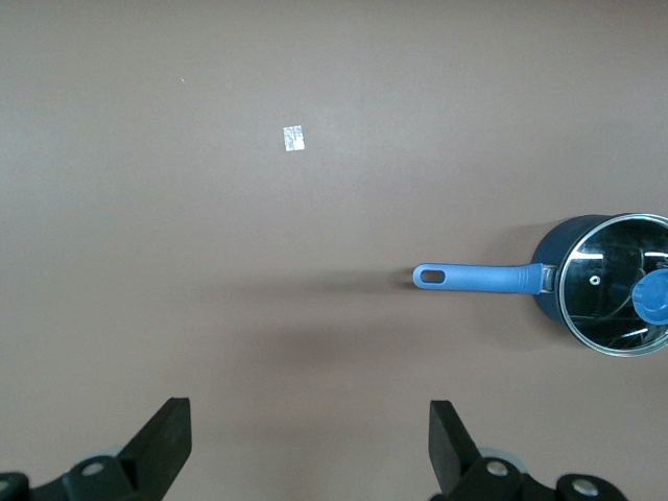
Operator: Which side would I find the pot @ column 564, row 251 on relative to my fingers, left or right?
Robot: right
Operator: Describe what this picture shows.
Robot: A blue saucepan with a glass lid sits at the right of a plain beige surface, with a small shiny silvery square further up and two black gripper fingers at the bottom edge.
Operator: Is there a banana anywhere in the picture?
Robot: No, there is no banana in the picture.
Operator: What distance is the pot @ column 564, row 251 from the camera at?
Robot: 47.6 cm
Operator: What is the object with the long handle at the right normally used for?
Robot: It is normally used for cooking or heating food and liquids on a stove.
